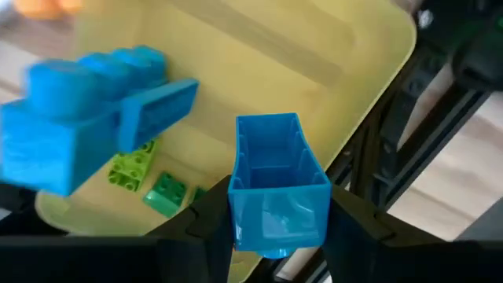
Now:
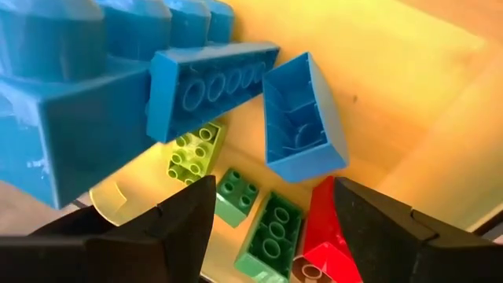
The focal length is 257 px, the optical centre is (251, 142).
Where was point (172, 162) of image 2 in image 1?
[113, 170]
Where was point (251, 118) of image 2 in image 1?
[182, 133]
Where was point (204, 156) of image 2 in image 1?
[142, 163]
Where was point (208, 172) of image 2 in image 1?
[146, 176]
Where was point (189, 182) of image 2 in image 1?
[128, 186]
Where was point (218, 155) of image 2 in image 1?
[153, 162]
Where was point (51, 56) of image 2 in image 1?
[77, 106]
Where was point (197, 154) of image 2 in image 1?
[136, 162]
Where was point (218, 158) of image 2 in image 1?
[153, 164]
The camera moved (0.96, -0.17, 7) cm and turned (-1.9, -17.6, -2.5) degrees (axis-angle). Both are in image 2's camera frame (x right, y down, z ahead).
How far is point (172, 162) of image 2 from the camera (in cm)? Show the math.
Match in image 1: (113, 170)
Lens distortion: small
Corrected for the turn = (113, 170) rotated by (1.9, 17.6, 2.5) degrees = (202, 155)
Disparity in x = 202 − 172 = 30 px
Pixels from centre = 202 − 251 = -49 px
Depth = (focal length × move right − pixels from centre × move ahead) / disparity = (257 × 0.96 − (-49) × 7) / 30 = (246.72 − (-343)) / 30 = 589.72 / 30 = 19.7 cm
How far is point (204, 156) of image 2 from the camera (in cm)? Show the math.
Match in image 1: (142, 163)
Lens distortion: small
Corrected for the turn = (142, 163) rotated by (1.9, 17.6, 2.5) degrees = (226, 150)
Disparity in x = 226 − 204 = 22 px
Pixels from centre = 226 − 251 = -25 px
Depth = (focal length × move right − pixels from centre × move ahead) / disparity = (257 × 0.96 − (-25) × 7) / 22 = (246.72 − (-175)) / 22 = 421.72 / 22 = 19.2 cm
